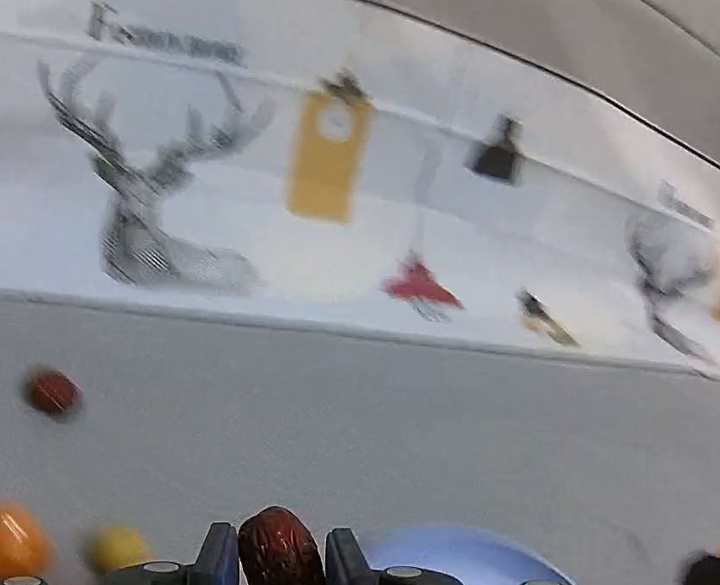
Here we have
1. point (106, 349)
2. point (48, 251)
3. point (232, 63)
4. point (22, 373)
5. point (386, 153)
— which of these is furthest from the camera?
point (386, 153)

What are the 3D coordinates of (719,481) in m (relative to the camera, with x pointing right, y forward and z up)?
(0.362, 0.543, -0.171)

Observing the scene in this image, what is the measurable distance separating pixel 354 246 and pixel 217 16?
9.10 inches

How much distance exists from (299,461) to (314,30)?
0.35m

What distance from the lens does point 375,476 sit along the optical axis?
1.264 ft

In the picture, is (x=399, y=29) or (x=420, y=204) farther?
(x=420, y=204)

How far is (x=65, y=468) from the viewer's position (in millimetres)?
299

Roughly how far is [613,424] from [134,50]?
51.3cm

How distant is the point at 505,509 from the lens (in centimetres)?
40.5

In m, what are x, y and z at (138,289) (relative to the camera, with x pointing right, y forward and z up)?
(-0.156, 0.438, 0.005)

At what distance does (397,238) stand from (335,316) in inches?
4.86

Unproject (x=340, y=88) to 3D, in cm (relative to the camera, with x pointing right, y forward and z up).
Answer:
(-1.4, 53.6, 17.7)

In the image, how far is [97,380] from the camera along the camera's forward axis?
357mm

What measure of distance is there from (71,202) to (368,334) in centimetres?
25.5

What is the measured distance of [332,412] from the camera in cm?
41.7

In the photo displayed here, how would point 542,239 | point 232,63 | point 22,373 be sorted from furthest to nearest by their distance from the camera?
point 542,239 → point 232,63 → point 22,373

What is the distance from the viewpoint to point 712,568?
174 millimetres

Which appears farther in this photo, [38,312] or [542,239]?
[542,239]

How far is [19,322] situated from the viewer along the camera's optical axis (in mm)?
366

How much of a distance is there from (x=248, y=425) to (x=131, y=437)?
0.242 feet

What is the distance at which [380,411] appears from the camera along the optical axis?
1.428 ft

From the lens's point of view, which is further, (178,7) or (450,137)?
(450,137)

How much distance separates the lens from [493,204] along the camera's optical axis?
2.053 ft
